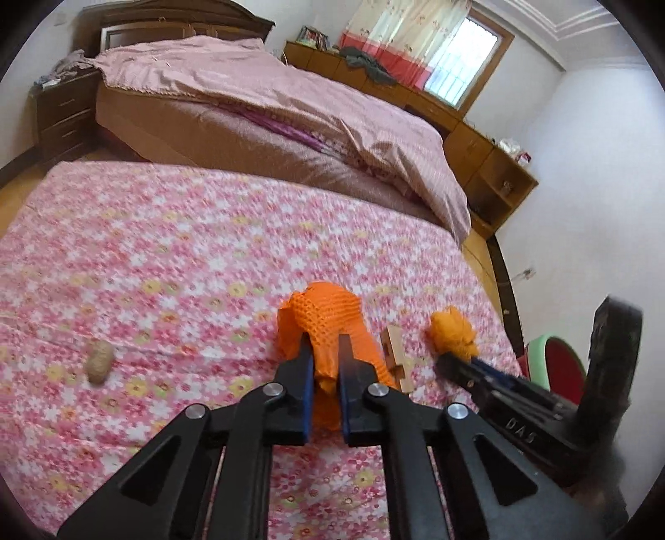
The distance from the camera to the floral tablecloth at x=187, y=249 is 16.6 cm.
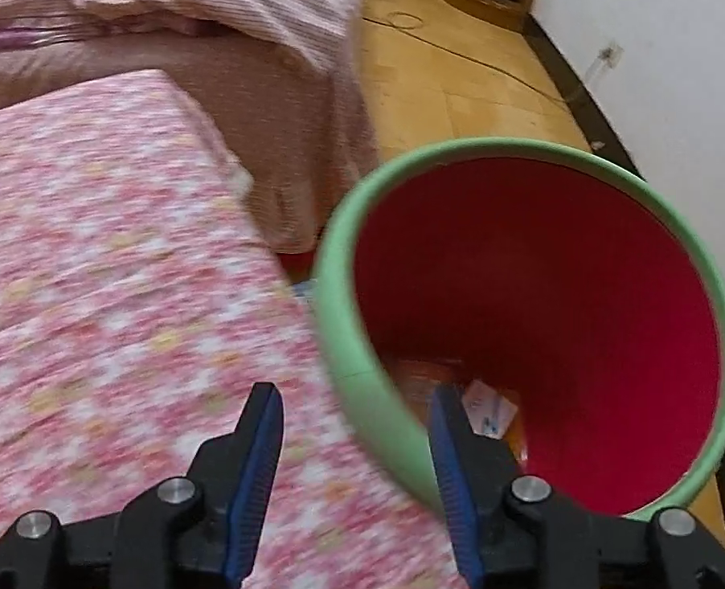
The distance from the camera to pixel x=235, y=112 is 65.0 cm.
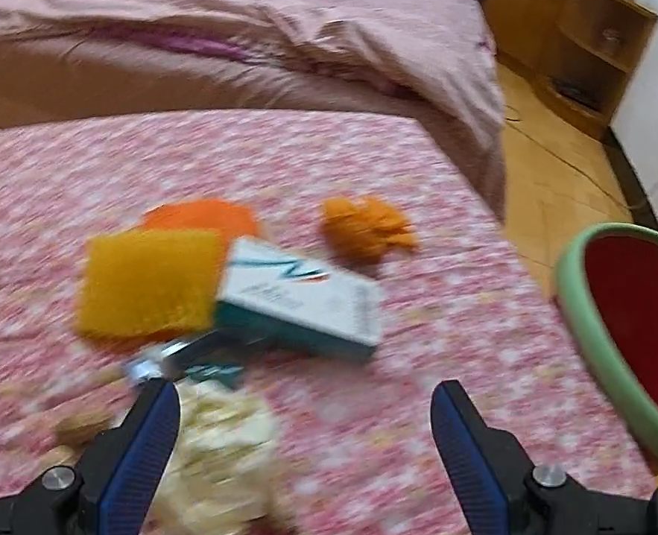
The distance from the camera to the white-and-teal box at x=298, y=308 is 23.2 cm.
